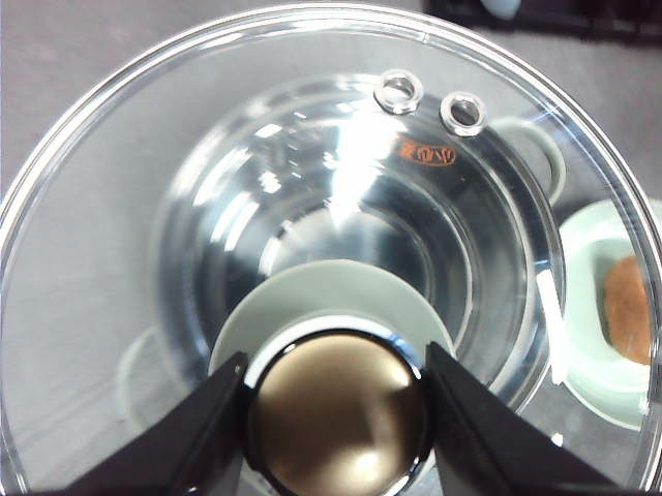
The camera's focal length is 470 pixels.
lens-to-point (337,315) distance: 11 cm.
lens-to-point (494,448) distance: 8 cm.
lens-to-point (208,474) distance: 9 cm.
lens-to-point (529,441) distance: 8 cm.
